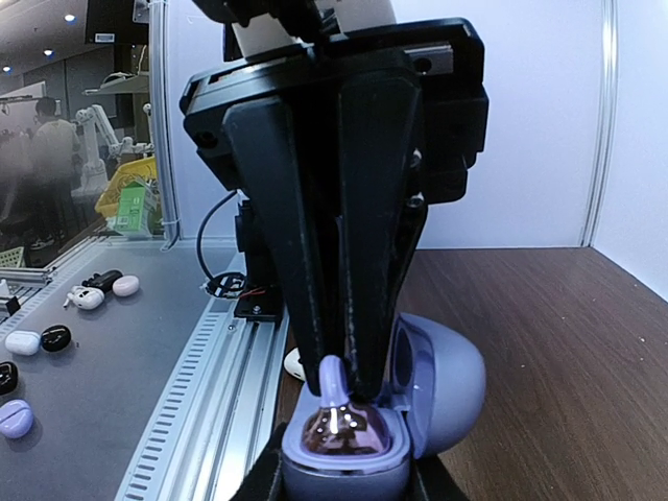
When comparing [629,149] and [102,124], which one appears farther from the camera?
[102,124]

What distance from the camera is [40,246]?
2.38 meters

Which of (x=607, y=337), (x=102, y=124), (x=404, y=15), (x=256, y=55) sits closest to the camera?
(x=256, y=55)

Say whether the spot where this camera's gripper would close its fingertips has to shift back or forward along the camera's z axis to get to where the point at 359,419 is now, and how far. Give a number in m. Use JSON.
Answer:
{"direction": "back", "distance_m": 0.029}

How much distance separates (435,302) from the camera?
524mm

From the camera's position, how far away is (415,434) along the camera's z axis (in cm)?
6.4

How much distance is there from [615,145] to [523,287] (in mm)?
477

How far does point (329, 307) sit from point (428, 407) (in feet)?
0.12

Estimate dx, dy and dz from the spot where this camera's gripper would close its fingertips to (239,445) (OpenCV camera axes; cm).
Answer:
(-9.3, 12.7, 19.1)

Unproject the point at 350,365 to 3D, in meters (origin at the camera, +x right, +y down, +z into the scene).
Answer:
(0.003, 0.027, 0.079)

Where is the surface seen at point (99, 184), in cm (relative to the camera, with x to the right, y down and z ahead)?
(-86.6, -23.2, 106.8)

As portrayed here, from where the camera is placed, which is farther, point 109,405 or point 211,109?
point 109,405

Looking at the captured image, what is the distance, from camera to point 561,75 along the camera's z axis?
2.039 feet

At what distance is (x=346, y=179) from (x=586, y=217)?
3.055 ft

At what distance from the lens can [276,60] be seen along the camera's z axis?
9.8 cm

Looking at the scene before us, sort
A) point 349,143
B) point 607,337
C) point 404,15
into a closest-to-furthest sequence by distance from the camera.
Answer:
point 349,143
point 607,337
point 404,15

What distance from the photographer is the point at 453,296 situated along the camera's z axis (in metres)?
0.54

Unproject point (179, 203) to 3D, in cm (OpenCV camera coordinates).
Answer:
(-34.8, -9.8, 71.5)

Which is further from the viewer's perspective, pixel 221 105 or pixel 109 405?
pixel 109 405

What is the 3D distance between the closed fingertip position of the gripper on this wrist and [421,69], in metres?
0.11

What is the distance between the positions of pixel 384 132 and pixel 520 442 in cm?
33.3

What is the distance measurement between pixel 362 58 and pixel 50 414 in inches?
17.46

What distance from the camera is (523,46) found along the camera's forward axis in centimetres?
59.9

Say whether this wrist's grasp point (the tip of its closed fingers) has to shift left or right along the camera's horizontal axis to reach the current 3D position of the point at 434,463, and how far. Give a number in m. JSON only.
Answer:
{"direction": "right", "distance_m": 0.020}

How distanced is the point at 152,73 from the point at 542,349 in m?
0.84

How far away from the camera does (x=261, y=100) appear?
90 mm

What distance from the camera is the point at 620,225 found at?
0.65 meters
